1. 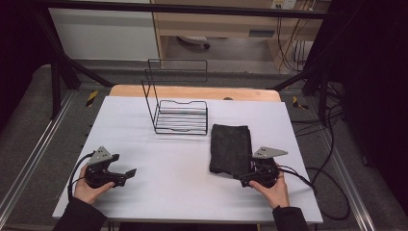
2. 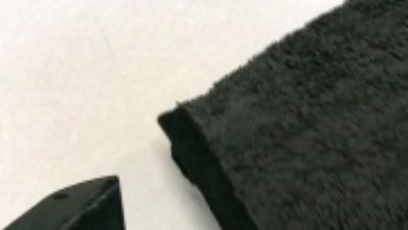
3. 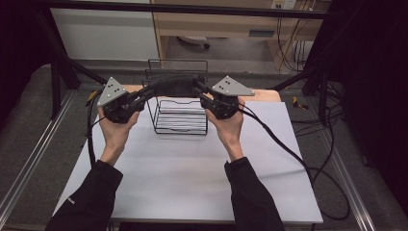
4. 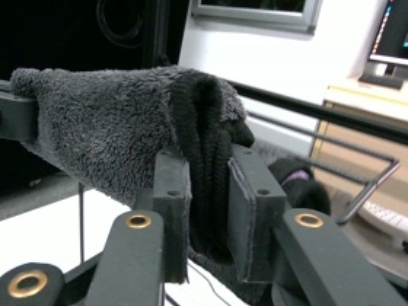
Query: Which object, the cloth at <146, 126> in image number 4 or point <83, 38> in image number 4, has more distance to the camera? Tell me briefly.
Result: Point <83, 38> in image number 4 is further.
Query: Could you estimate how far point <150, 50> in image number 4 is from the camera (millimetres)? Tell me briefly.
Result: Around 1496 mm.
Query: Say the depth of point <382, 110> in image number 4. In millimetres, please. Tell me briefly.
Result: Roughly 1177 mm.
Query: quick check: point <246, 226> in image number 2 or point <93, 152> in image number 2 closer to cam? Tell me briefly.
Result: Closer: point <246, 226> in image number 2
